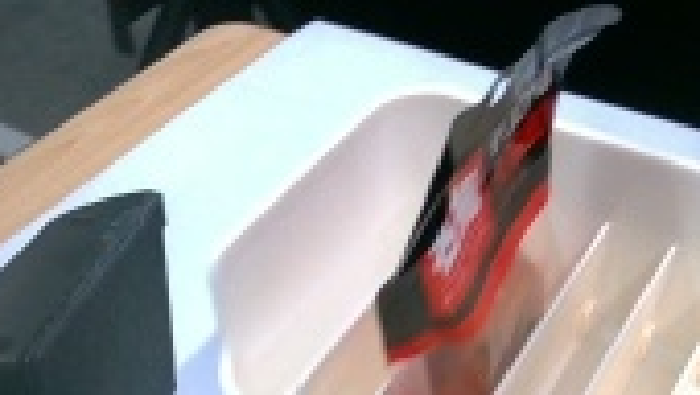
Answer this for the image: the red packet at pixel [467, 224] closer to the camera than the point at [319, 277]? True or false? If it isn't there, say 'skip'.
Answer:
True
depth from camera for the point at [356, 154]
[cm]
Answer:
Close to 33.6 centimeters.
